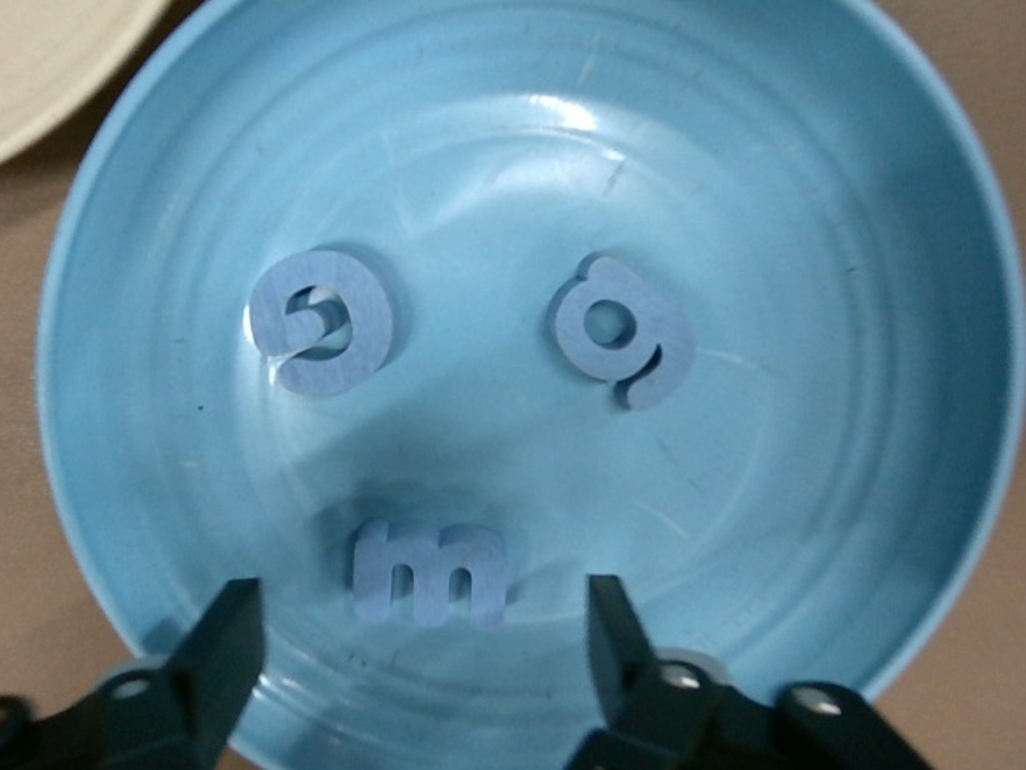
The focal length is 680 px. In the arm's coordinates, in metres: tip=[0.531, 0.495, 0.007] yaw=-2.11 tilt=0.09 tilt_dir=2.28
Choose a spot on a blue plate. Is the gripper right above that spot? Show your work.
Blue plate: at (781, 192)
Spot straight below the gripper: (423, 598)
Gap right in the picture ≈ 0.081 m
Gap up in the picture ≈ 0.095 m
Picture right, in the arm's axes = (cos(yaw), sin(yaw)) = (cos(-2.11), sin(-2.11)) = (-0.513, -0.858)
Picture up, in the arm's axes = (-sin(yaw), cos(yaw)) = (0.858, -0.513)
Move = gap right × picture right + gap up × picture up = 0.081 × (-0.513, -0.858) + 0.095 × (0.858, -0.513) = (0.040, -0.118) m
Target = tip + move = (0.531, 0.495) + (0.040, -0.118) = (0.571, 0.377) m
Distance to move = √(0.040² + (-0.118)²) = 0.125 m
Lined up (within 0.02 m)? 0.125 ≥ 0.02, so no
